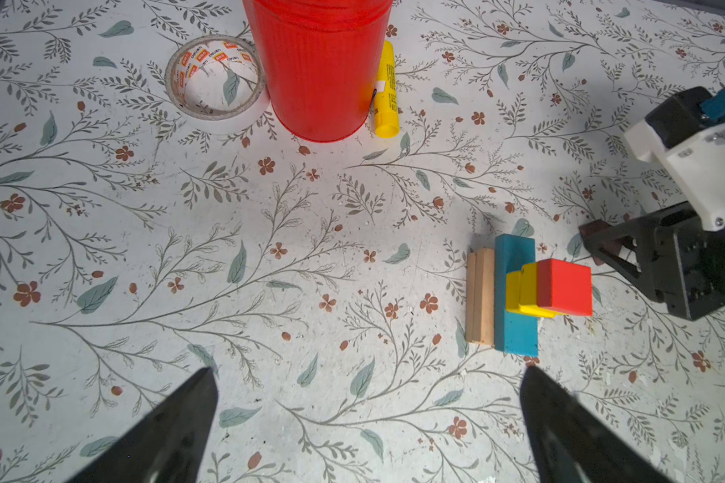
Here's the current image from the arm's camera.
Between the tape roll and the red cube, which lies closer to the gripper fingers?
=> red cube
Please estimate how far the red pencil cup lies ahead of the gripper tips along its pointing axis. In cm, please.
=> 15.8
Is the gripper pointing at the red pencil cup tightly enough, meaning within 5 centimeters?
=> No.
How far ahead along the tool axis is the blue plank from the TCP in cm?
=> 15.9
